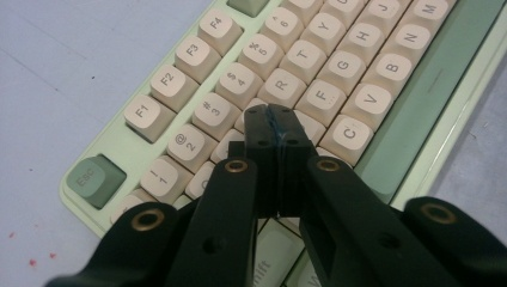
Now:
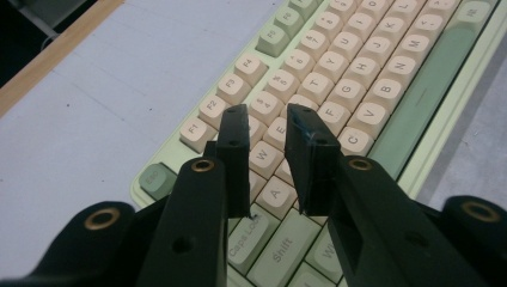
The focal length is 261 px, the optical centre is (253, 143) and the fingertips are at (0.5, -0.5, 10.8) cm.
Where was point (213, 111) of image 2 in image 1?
[169, 88]
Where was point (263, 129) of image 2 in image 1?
[236, 114]
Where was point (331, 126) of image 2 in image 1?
[323, 114]
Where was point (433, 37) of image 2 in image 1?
[451, 2]
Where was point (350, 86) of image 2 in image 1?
[348, 62]
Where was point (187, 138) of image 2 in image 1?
[133, 123]
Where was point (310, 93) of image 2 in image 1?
[296, 69]
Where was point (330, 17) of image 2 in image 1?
out of view
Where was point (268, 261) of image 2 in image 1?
out of view
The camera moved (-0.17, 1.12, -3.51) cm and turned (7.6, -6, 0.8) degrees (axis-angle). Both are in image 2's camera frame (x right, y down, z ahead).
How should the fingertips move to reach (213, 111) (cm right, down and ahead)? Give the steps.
Same point in image 1: (169, 88)
Lens distortion: small
Without the rotation = (169, 88) rotated by (-7.6, 6, -0.8) degrees = (199, 125)
Parallax in x = 199 - 213 = -14 px
Pixels from centre = 199 - 253 = -54 px
Depth = (focal length × move right - pixels from centre × move ahead) / parallax = (261 × (-0.17) - (-54) × (-3.51)) / (-14) = (-44.37 - 189.54) / (-14) = -233.91 / (-14) = 16.7 cm
Right of the camera = (x - centre x) × depth / focal length = (213 - 253) × 16.7 / 261 = -2.6 cm
Down from the camera = (y - centre y) × depth / focal length = (111 - 143) × 16.7 / 261 = -2.0 cm
From the fingertips = (right, down, depth) - fingertips = (-2.6, -2.0, 16.7) - (0.5, -0.5, 10.8) = (-3.1, -1.5, 5.9) cm
Between the fingers? no
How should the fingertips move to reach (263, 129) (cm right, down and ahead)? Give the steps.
Same point in image 1: (236, 114)
Lens distortion: small
Without the rotation = (236, 114) rotated by (-7.6, 6, -0.8) degrees = (263, 149)
Parallax in y = 149 - 129 = 20 px
Pixels from centre = 149 - 143 = 6 px
Depth = (focal length × move down - pixels from centre × move ahead) / parallax = (261 × 1.12 - 6 × (-3.51)) / 20 = (292.32 - (-21.06)) / 20 = 313.38 / 20 = 15.7 cm
Right of the camera = (x - centre x) × depth / focal length = (263 - 253) × 15.7 / 261 = 0.6 cm
Down from the camera = (y - centre y) × depth / focal length = (129 - 143) × 15.7 / 261 = -0.8 cm
From the fingertips = (right, down, depth) - fingertips = (0.6, -0.8, 15.7) - (0.5, -0.5, 10.8) = (0.1, -0.3, 4.9) cm
Between the fingers? no
